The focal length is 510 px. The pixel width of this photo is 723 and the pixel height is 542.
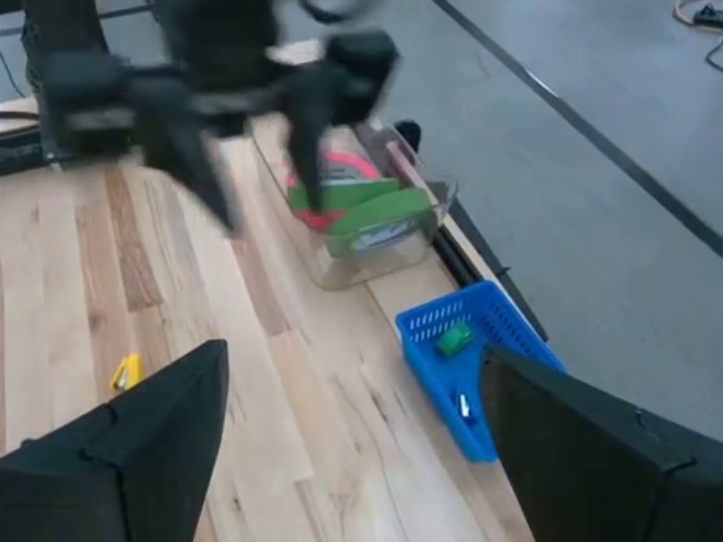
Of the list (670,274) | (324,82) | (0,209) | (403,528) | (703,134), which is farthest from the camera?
(703,134)

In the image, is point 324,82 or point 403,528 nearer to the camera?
point 324,82

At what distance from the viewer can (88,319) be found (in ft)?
1.732

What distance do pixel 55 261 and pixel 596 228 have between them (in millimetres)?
1788

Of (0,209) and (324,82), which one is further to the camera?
(0,209)

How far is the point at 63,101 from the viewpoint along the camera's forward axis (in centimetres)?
22.4

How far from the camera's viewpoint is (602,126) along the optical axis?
7.489 ft

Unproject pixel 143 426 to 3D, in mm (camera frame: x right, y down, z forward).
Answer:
(-29, 21, 65)

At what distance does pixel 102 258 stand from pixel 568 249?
1609 mm

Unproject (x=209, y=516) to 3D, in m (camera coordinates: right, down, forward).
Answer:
(-0.130, 0.210, 0.422)

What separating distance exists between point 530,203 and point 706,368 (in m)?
0.753

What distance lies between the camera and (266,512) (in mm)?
428

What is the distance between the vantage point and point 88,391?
478mm

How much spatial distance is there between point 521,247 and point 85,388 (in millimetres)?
1581

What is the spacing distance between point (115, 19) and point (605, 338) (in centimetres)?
268.6

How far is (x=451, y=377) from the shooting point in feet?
1.703

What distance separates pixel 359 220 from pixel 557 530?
43.4cm

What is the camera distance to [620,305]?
1.699 m

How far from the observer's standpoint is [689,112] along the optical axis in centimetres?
238.2

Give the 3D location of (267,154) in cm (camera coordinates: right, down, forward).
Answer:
(-13.3, -16.4, 71.2)

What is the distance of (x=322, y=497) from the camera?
441 millimetres

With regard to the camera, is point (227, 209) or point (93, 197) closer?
point (227, 209)

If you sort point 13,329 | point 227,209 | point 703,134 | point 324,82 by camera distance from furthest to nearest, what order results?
point 703,134, point 13,329, point 324,82, point 227,209
